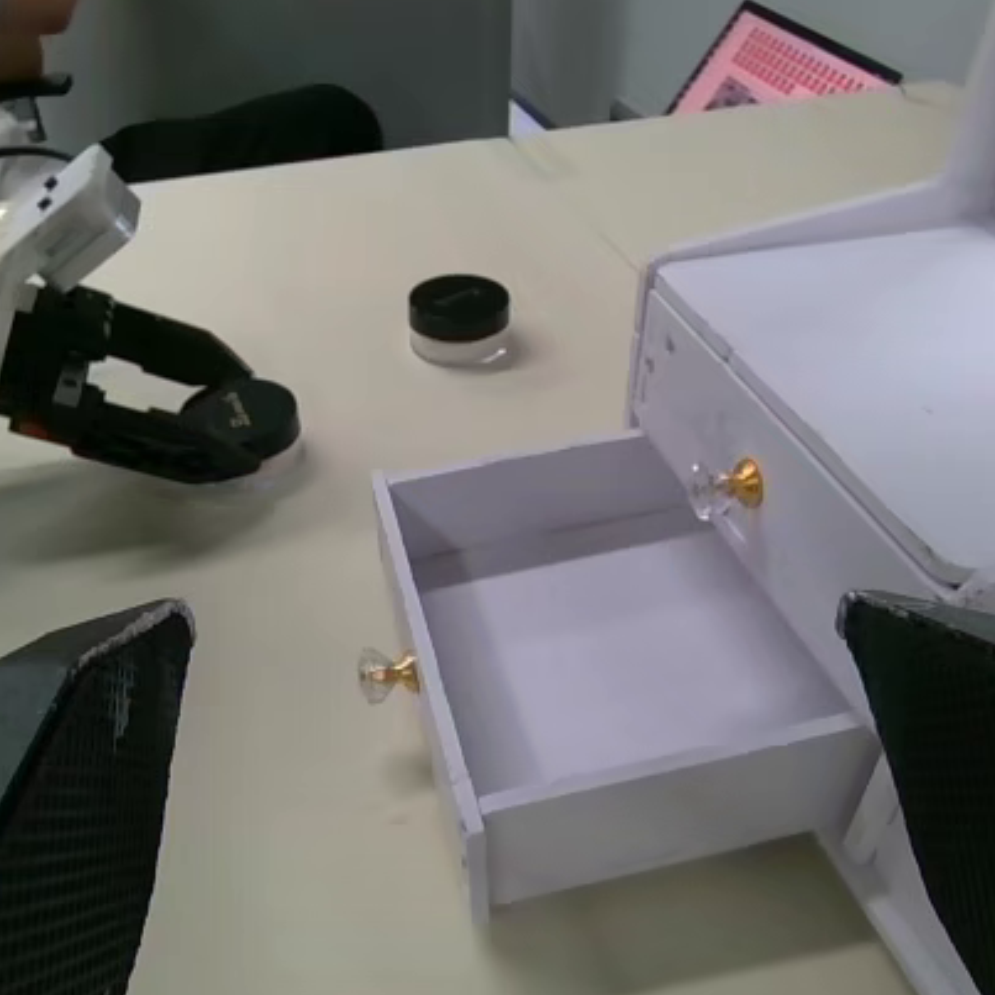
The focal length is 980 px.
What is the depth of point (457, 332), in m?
0.506
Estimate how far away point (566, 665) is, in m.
0.337
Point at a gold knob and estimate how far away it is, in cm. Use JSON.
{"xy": [378, 672], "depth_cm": 30.6}
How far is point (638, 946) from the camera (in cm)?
27.5
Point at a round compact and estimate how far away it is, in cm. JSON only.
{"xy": [457, 312], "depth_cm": 50.8}
